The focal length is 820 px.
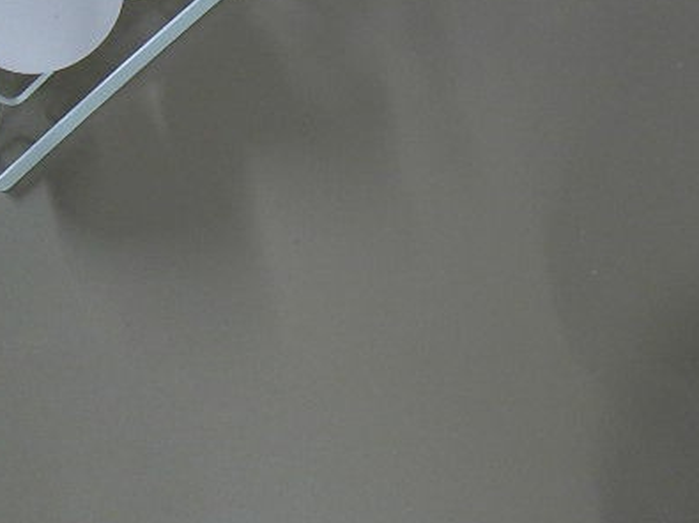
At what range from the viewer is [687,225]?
15.65 inches

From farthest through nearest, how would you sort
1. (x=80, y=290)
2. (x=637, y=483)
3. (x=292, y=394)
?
(x=80, y=290)
(x=292, y=394)
(x=637, y=483)

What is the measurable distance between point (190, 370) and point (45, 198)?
0.12 metres

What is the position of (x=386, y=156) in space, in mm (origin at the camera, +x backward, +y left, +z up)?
(-432, -20, 55)

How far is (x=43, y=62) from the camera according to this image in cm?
37.2

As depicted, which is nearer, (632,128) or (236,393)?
(632,128)

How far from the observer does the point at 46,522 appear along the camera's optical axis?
47.2 centimetres

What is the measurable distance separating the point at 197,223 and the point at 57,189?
0.08 meters

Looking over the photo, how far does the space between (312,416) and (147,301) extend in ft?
0.36

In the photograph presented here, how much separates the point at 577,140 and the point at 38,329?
31.1 cm

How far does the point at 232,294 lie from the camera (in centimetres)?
45.0

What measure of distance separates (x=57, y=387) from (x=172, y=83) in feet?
0.59

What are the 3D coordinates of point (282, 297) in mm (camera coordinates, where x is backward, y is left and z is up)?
(-444, 35, -20)

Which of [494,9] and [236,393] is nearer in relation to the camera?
[494,9]

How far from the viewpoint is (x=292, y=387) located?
17.37 inches

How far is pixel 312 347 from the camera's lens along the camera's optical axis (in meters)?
0.44

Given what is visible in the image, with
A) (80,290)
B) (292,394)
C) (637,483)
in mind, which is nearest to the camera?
(637,483)

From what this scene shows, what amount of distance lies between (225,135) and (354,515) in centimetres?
21.4

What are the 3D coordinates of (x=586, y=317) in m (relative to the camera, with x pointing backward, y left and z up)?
(-0.408, -0.120, -0.028)

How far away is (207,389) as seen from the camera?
1.483ft

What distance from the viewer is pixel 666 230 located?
1.312 feet

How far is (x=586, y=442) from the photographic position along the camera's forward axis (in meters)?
0.41

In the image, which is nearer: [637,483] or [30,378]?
[637,483]
